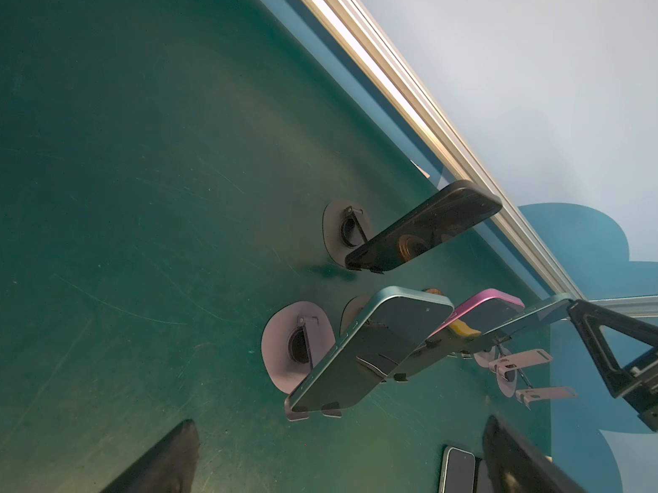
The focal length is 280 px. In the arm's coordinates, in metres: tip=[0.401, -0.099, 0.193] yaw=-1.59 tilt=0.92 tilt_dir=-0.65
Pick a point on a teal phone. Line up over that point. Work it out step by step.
Teal phone: at (401, 317)
Going straight down, the gripper lands at: (203, 381)
Error right in the picture ≈ 0.080 m
Error up in the picture ≈ 0.042 m
Picture right, in the arm's axes = (cos(yaw), sin(yaw)) = (cos(-1.59), sin(-1.59)) = (-0.019, -1.000)
Picture up, in the arm's axes = (-sin(yaw), cos(yaw)) = (1.000, -0.019)
Move = error right · picture right + error up · picture up = 0.080 · (-0.019, -1.000) + 0.042 · (1.000, -0.019) = (0.040, -0.081) m
New position = tip + move = (0.401, -0.099) + (0.040, -0.081) = (0.441, -0.180) m
Distance to move = √(0.040² + (-0.081)²) = 0.090 m
Already lined up (within 0.02 m)? 0.090 ≥ 0.02, so no
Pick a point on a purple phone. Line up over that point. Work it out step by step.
Purple phone: at (491, 306)
Going straight down, the gripper lands at: (203, 381)
Error right in the picture ≈ 0.163 m
Error up in the picture ≈ 0.051 m
Picture right, in the arm's axes = (cos(yaw), sin(yaw)) = (cos(-1.59), sin(-1.59)) = (-0.019, -1.000)
Picture up, in the arm's axes = (-sin(yaw), cos(yaw)) = (1.000, -0.019)
Move = error right · picture right + error up · picture up = 0.163 · (-0.019, -1.000) + 0.051 · (1.000, -0.019) = (0.048, -0.164) m
New position = tip + move = (0.401, -0.099) + (0.048, -0.164) = (0.449, -0.263) m
Distance to move = √(0.048² + (-0.164)²) = 0.171 m
Already lined up (within 0.02 m)? 0.171 ≥ 0.02, so no
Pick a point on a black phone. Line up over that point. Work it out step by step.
Black phone: at (462, 205)
Going straight down, the gripper lands at: (203, 381)
Error right in the picture ≈ 0.143 m
Error up in the picture ≈ 0.126 m
Picture right, in the arm's axes = (cos(yaw), sin(yaw)) = (cos(-1.59), sin(-1.59)) = (-0.019, -1.000)
Picture up, in the arm's axes = (-sin(yaw), cos(yaw)) = (1.000, -0.019)
Move = error right · picture right + error up · picture up = 0.143 · (-0.019, -1.000) + 0.126 · (1.000, -0.019) = (0.123, -0.145) m
New position = tip + move = (0.401, -0.099) + (0.123, -0.145) = (0.524, -0.244) m
Distance to move = √(0.123² + (-0.145)²) = 0.190 m
Already lined up (within 0.02 m)? 0.190 ≥ 0.02, so no
